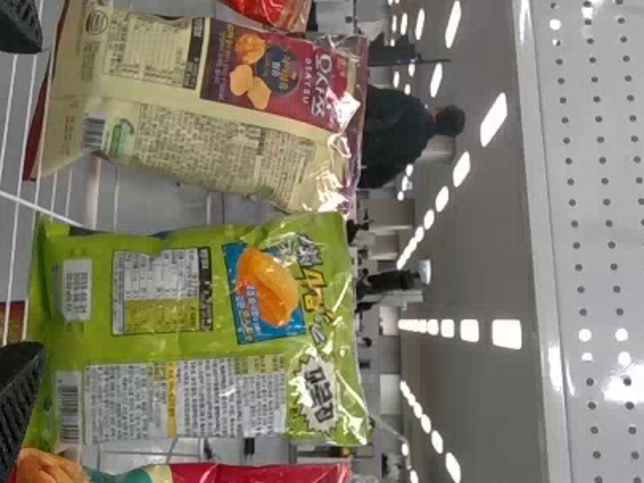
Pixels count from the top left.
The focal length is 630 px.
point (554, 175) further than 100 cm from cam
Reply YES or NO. NO
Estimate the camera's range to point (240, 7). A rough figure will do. approximately 47 cm
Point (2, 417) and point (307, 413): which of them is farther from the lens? point (307, 413)
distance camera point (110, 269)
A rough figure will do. approximately 41 cm
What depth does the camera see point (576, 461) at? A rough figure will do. approximately 45 cm
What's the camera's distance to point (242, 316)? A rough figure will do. approximately 42 cm
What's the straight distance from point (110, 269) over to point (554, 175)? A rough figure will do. approximately 33 cm
